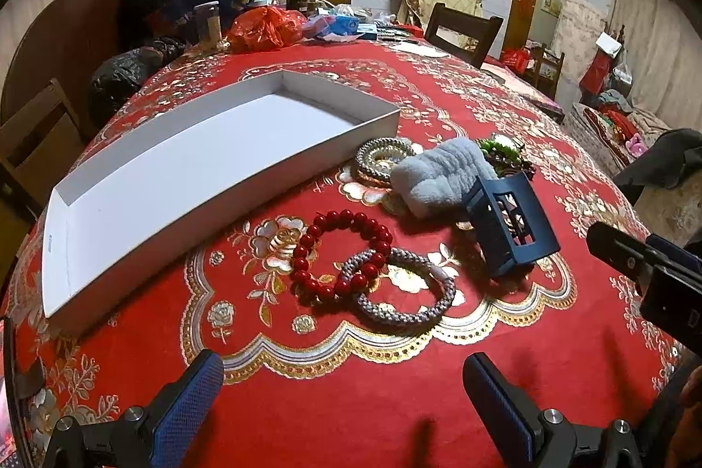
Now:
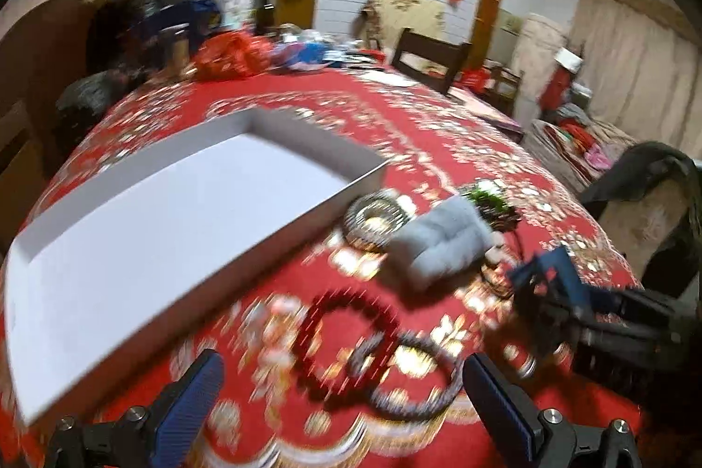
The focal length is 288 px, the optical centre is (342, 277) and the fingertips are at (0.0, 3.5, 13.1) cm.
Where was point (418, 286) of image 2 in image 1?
[416, 213]
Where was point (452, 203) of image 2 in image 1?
[456, 143]
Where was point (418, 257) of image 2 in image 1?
[416, 186]
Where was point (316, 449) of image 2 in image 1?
[299, 348]
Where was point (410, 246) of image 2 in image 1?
[409, 176]
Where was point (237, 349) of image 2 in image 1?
[244, 256]
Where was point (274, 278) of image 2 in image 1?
[285, 202]
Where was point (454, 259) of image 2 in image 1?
[454, 192]
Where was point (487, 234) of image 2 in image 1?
[491, 174]
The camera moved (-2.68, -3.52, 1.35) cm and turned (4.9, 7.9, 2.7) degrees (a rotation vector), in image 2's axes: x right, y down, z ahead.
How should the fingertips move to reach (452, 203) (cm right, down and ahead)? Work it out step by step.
Same point in image 1: (456, 143)
Lens distortion: too large to triangulate
Depth ~ 19.2 cm
Right of the camera ~ 8.0 cm
Down from the camera ~ -5.3 cm
Offset = (right, down, depth) - fingertips = (8.0, -5.3, 19.2) - (0.0, 3.5, 13.1) = (8.0, -8.8, 6.1) cm
Between the fingers? no
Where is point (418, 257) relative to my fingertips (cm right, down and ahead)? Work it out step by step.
Same point in image 1: (416, 186)
Lens distortion: small
Without the rotation = (416, 186) rotated by (-4.9, -7.9, -2.7) degrees = (370, 212)
Parallax in x = 370 - 418 = -48 px
Pixels from centre = 370 - 342 = 28 px
Depth = (focal length * move right - pixels from centre * move ahead) / parallax = (288 * (-2.68) - 28 * 1.35) / (-48) = (-771.84 - 37.8) / (-48) = -809.64 / (-48) = 16.9 cm
Right of the camera = (x - centre x) * depth / focal length = (418 - 342) * 16.9 / 288 = 4.5 cm
Down from the camera = (y - centre y) * depth / focal length = (257 - 277) * 16.9 / 288 = -1.2 cm
Offset = (right, down, depth) - fingertips = (4.5, -1.2, 16.9) - (0.0, 3.5, 13.1) = (4.5, -4.7, 3.8) cm
Between the fingers? no
